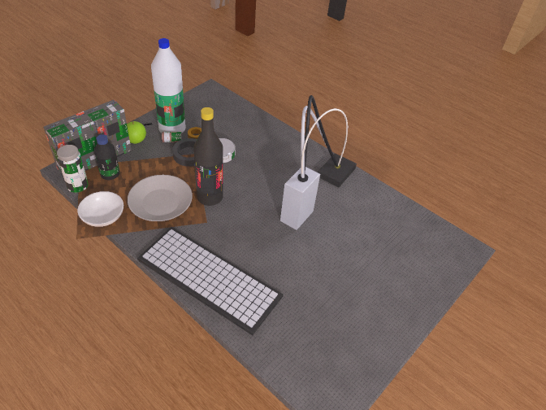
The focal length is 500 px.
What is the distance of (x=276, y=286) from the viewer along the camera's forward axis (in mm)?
1254

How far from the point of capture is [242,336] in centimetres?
115.6

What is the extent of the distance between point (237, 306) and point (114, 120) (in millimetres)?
662

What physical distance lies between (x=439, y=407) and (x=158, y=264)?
3.818ft

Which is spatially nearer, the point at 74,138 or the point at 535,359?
the point at 74,138

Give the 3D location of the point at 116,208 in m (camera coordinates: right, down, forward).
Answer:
(-0.433, 0.010, 1.377)

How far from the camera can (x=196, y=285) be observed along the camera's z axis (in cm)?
121.8

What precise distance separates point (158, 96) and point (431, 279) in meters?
0.932

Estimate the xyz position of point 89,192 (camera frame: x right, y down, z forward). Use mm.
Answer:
(-526, -36, 1424)

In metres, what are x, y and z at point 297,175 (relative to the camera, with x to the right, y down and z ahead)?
(0.064, -0.077, 1.314)

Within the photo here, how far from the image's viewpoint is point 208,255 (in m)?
1.287

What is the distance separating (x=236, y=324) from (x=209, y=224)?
0.314 metres

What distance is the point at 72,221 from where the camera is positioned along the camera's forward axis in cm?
223.6

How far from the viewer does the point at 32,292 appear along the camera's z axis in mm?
1976

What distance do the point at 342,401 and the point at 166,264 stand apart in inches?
20.58

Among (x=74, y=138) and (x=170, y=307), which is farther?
(x=170, y=307)

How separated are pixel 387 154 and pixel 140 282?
56.51 inches

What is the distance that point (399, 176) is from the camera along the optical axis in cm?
258.1

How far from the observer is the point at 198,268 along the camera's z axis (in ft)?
4.121

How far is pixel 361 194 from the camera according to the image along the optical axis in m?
1.492
